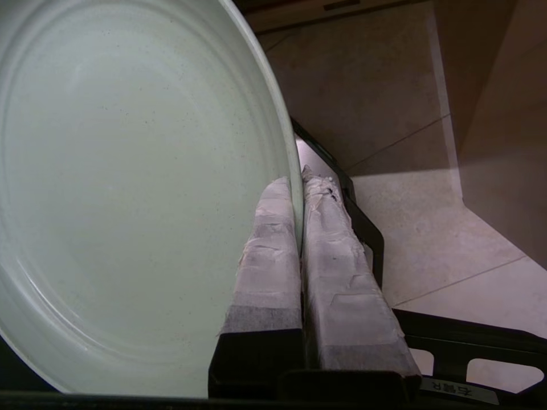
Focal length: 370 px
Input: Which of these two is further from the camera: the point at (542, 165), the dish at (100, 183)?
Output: The point at (542, 165).
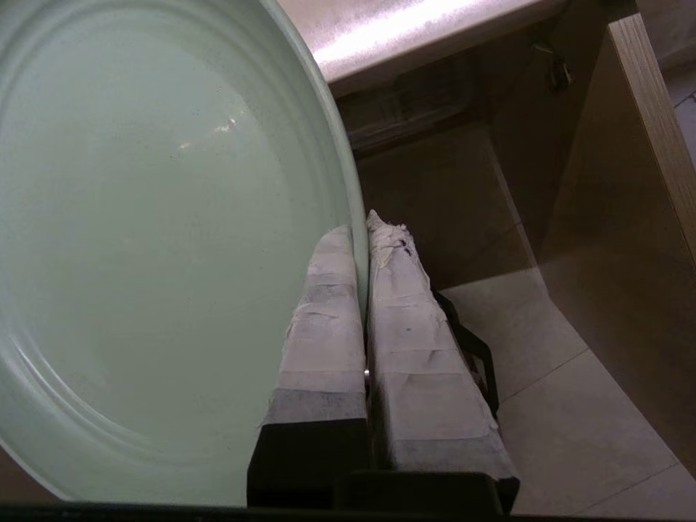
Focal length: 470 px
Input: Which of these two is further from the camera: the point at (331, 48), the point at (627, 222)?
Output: The point at (627, 222).
